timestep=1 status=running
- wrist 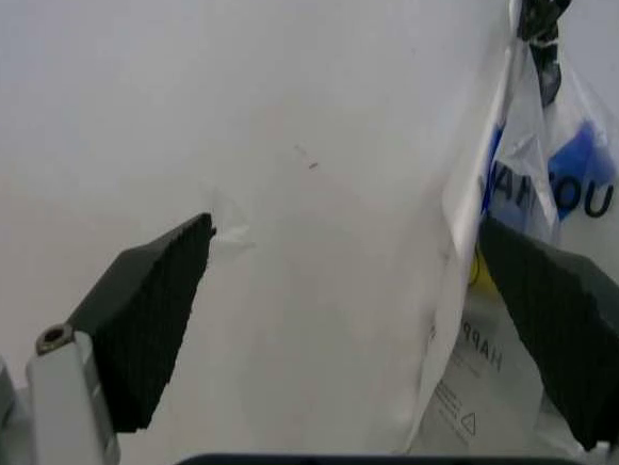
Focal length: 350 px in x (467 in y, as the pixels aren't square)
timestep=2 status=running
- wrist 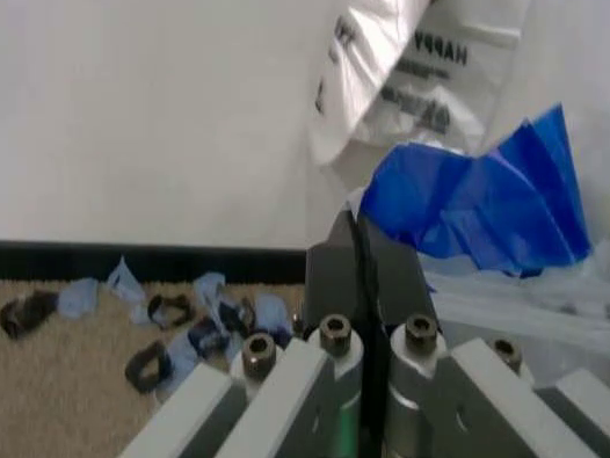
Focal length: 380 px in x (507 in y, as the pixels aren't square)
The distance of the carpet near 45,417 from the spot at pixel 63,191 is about twenty-one centimetres.
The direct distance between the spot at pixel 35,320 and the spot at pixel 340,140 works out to forty-two centimetres.
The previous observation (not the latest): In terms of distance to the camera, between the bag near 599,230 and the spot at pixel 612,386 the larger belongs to the bag near 599,230.
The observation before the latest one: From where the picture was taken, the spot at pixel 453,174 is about forty-one centimetres away.
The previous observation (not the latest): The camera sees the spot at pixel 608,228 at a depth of thirty-nine centimetres.
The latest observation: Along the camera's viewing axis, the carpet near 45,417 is forty centimetres out.
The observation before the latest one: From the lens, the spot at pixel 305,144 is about thirty-nine centimetres away.
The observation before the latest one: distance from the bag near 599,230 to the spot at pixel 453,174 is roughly seventeen centimetres
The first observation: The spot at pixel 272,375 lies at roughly forty-three centimetres from the camera.
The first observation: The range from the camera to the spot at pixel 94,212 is thirty-nine centimetres.
